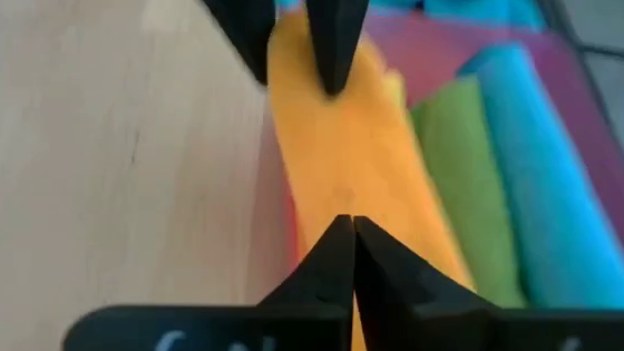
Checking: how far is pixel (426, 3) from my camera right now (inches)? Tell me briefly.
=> 12.8 inches, roughly.
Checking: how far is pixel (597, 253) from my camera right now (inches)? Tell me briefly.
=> 5.8 inches, roughly.
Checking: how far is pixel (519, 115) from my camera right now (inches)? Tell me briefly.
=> 7.2 inches, roughly.
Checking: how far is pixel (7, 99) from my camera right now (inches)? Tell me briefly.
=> 8.8 inches, roughly.
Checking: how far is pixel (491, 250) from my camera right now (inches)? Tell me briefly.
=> 6.6 inches, roughly.
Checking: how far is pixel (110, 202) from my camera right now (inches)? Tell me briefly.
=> 8.2 inches, roughly.
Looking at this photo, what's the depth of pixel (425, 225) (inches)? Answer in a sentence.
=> It's 4.5 inches away.
